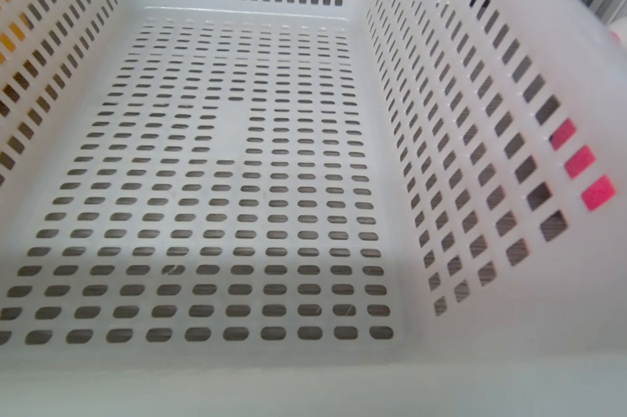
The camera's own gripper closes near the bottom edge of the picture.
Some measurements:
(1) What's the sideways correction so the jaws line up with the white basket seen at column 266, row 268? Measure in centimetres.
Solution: That's 2.9 centimetres left.
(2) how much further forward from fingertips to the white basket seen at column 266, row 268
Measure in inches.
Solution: Approx. 3.0 inches.
